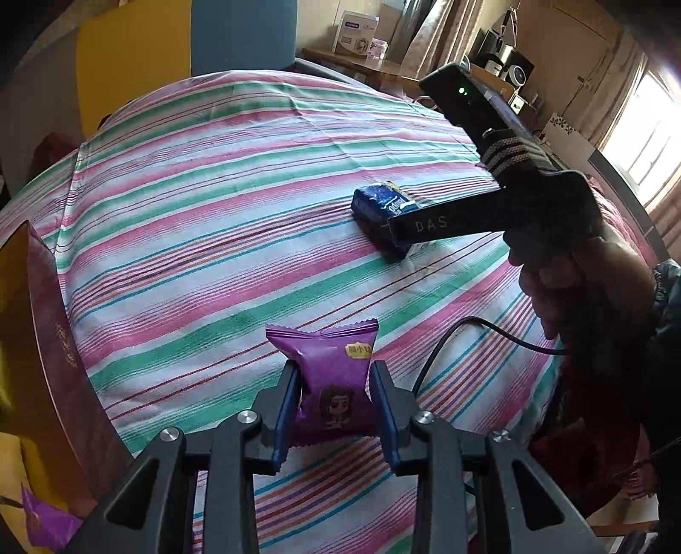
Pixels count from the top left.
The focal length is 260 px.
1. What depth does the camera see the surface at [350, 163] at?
About 28.7 cm from the camera.
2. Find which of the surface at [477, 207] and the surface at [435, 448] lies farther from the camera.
The surface at [477, 207], by depth.
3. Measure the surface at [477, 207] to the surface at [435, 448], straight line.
Somewhere around 10.9 cm.
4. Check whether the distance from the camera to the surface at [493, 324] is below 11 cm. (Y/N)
N.
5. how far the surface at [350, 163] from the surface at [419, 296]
About 18.8 cm.
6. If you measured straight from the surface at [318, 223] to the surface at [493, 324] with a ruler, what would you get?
About 18.0 cm.
